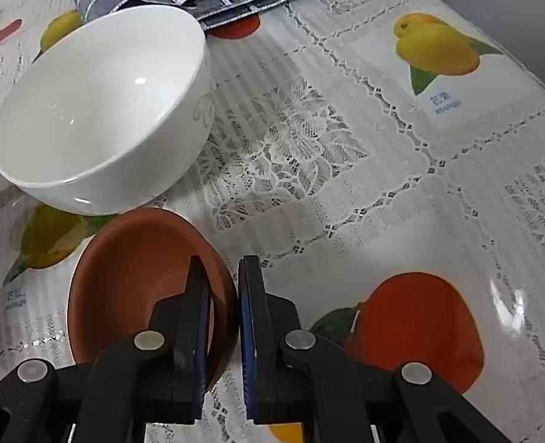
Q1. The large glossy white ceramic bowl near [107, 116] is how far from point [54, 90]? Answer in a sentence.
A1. It's about 3.7 centimetres.

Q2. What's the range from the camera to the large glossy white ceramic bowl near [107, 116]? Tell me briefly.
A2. Close to 20.0 centimetres.

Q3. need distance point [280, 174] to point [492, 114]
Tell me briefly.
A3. ~11.4 centimetres

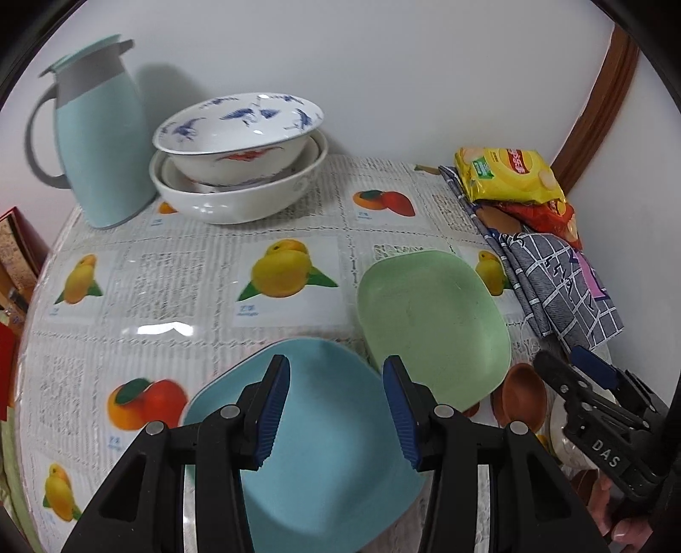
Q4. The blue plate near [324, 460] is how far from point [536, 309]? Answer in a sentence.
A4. It's about 28.3 centimetres.

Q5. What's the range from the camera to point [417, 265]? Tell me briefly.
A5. Close to 24.3 centimetres.

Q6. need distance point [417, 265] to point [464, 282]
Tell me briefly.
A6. ~5.5 centimetres

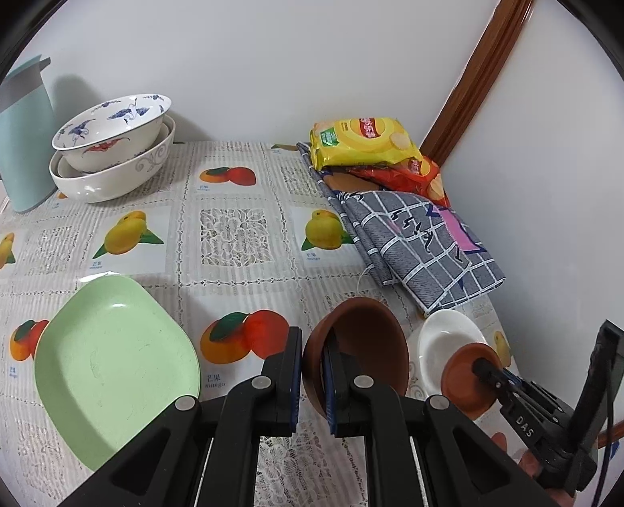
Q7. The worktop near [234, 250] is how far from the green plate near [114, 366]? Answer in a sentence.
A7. It's about 17.3 centimetres.

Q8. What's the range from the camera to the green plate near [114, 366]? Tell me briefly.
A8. Close to 13.6 centimetres.

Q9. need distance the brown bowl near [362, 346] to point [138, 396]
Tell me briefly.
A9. ~17.4 centimetres

